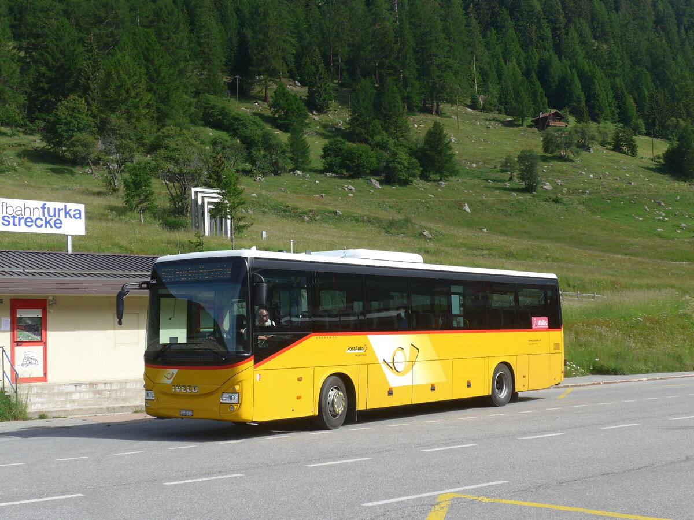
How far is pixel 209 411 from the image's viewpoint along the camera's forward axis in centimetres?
1161

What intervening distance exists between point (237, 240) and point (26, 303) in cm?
2831

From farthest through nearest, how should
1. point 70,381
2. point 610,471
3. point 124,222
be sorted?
point 124,222
point 70,381
point 610,471

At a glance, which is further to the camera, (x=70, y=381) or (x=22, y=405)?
(x=70, y=381)

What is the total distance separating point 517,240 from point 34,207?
5166 cm

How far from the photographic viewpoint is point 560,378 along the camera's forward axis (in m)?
19.2

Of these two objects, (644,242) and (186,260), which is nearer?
(186,260)

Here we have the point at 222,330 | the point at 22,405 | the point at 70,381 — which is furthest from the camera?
the point at 70,381

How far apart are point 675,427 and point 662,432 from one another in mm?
768

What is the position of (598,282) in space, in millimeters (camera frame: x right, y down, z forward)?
(16353, 1487, 47250)

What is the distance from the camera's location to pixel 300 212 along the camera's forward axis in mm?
69312

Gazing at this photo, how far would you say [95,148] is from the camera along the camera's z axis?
231ft

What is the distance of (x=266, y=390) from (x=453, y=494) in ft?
16.9

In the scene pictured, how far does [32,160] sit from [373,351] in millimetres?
66401

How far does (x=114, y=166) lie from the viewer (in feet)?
213

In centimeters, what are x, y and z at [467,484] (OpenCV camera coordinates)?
(127, 237, 767)

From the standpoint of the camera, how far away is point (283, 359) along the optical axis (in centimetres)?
1210

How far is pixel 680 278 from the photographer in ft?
177

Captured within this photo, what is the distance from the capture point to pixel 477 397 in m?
18.5

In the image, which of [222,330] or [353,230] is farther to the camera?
[353,230]

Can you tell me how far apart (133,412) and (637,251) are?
6263cm

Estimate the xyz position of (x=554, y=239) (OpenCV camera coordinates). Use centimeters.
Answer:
(2135, -211, 7475)

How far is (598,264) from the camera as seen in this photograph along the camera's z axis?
191 ft
